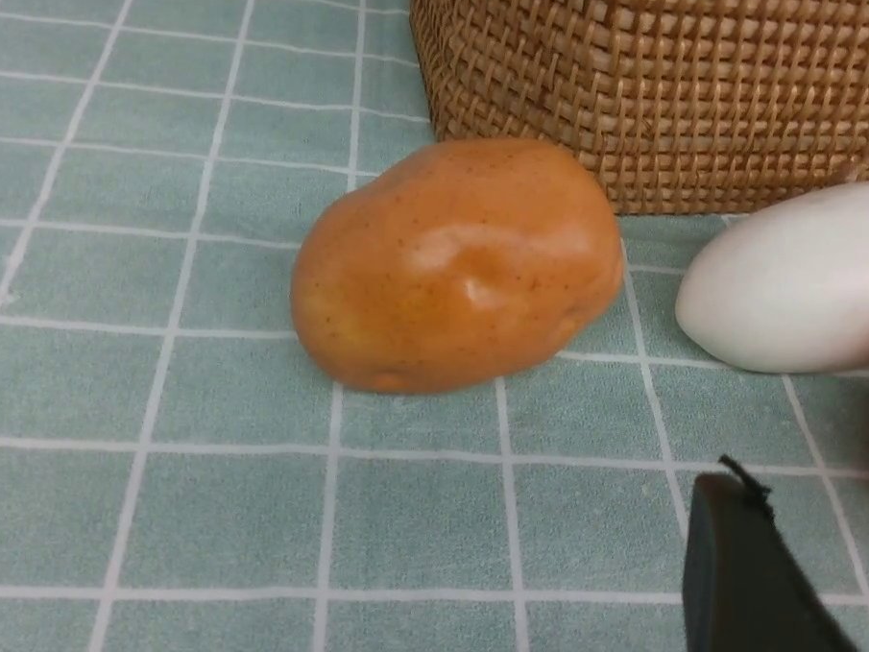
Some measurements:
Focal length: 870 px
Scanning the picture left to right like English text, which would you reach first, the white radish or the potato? the potato
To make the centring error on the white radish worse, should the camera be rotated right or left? left
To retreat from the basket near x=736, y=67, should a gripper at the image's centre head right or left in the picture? left
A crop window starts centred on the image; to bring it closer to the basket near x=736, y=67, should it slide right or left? right
